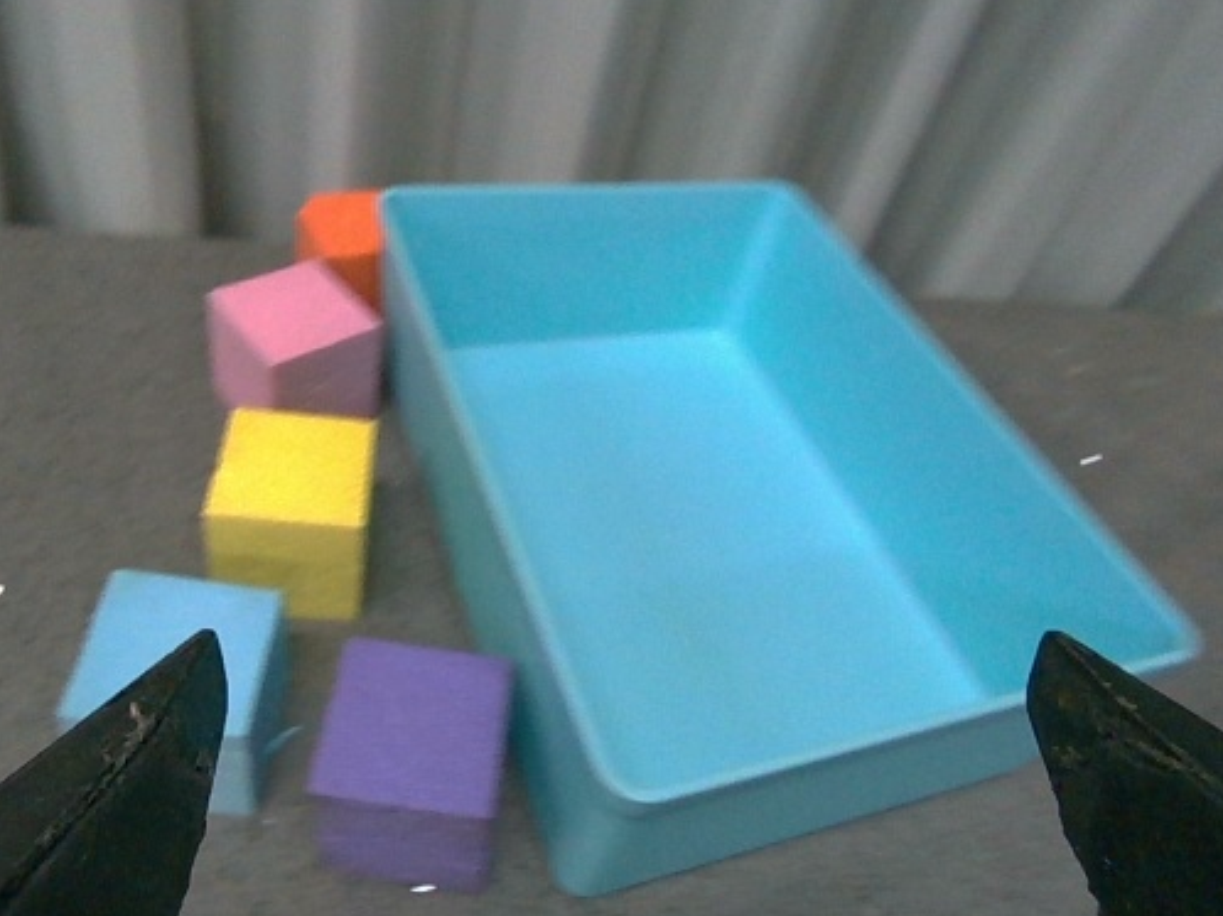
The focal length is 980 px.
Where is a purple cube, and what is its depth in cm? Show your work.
Pixel: (406, 772)
Opposite edges: (392, 878), (423, 647)
Size in the image = √((423 - 392)² + (878 - 647)²) = 233 px
Actual size ≈ 7.8 cm
Depth = focal length · actual size / size in the image = 980 · 7.8 / 233 = 32.8 cm
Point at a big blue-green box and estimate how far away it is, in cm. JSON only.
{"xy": [764, 556], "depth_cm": 48.3}
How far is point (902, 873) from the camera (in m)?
0.38
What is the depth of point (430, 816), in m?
0.30
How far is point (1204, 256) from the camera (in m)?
0.75
